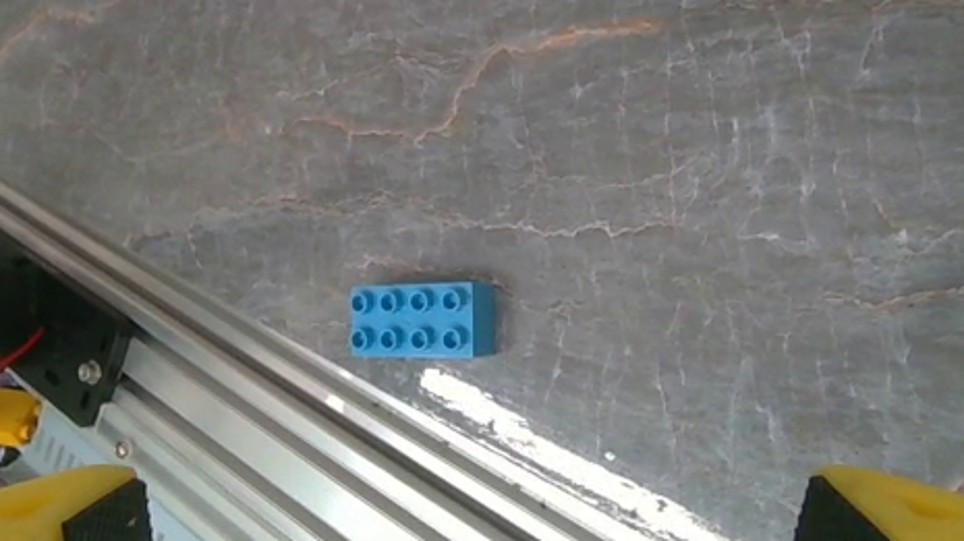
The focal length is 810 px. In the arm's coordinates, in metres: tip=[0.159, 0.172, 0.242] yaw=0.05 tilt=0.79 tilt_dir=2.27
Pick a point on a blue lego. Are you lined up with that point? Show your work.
Blue lego: at (399, 318)
Spot straight below the gripper: (806, 378)
Offset right in the picture ≈ -0.162 m
Offset up in the picture ≈ 0.021 m
Picture right, in the arm's axes = (cos(yaw), sin(yaw)) = (cos(0.05), sin(0.05)) = (0.999, 0.050)
Picture up, in the arm's axes = (-sin(yaw), cos(yaw)) = (-0.050, 0.999)
Move = offset right · picture right + offset up · picture up = -0.162 · (0.999, 0.050) + 0.021 · (-0.050, 0.999) = (-0.163, 0.013) m
New position = tip + move = (0.159, 0.172) + (-0.163, 0.013) = (-0.004, 0.185) m
Length of the move = √((-0.163)² + 0.013²) = 0.164 m
Lined up (within 0.02 m)? 0.164 ≥ 0.02, so no
